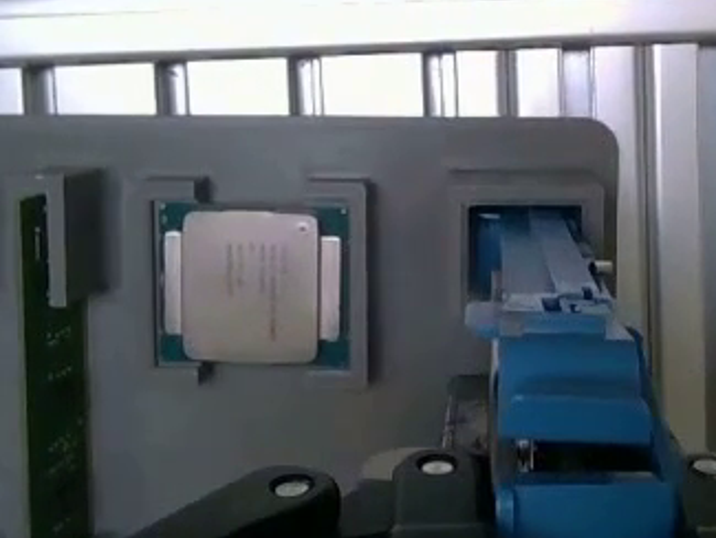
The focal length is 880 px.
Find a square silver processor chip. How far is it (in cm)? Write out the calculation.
Location: (247, 311)
Endpoints: (248, 212), (248, 362)
Span in the image = 362 - 212 = 150 px
True span ≈ 4.3 cm
Depth = focal length · true span / span in the image = 880 · 4.3 / 150 = 25.2 cm
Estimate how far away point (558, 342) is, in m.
0.134
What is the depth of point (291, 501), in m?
0.105
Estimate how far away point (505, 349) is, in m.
0.134
